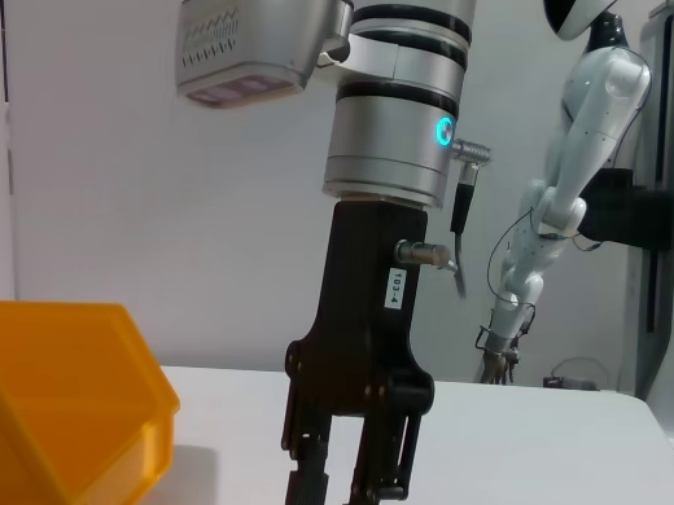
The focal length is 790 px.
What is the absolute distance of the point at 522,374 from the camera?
2382 millimetres

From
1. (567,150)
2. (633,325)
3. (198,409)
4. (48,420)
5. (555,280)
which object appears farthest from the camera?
(555,280)

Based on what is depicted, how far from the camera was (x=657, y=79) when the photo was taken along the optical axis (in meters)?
1.883

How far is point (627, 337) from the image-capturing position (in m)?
2.022

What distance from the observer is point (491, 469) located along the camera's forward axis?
1.734 feet

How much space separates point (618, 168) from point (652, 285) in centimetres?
29.4

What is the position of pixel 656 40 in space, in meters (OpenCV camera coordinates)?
(0.756, -0.503, 1.888)

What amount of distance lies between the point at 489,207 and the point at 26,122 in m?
2.119

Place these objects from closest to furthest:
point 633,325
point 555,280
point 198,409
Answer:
1. point 198,409
2. point 633,325
3. point 555,280

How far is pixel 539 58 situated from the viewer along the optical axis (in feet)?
8.710

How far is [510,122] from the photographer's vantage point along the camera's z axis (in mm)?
2692

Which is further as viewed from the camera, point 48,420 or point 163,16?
point 163,16

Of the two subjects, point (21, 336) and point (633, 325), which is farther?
point (633, 325)

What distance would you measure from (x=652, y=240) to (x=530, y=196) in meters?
0.304

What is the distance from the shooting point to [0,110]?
30.60 inches

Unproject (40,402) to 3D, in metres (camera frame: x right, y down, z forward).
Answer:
(-0.176, 0.089, 0.475)

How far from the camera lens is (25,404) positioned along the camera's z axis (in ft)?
1.560

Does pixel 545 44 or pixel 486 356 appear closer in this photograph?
pixel 486 356

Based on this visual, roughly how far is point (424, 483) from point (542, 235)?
133.5 centimetres

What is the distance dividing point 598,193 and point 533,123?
87.8 centimetres

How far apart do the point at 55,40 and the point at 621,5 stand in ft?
7.271

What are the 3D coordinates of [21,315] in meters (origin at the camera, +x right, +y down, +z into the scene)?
(-0.188, 0.037, 0.474)

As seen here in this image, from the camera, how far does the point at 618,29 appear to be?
1.915 metres
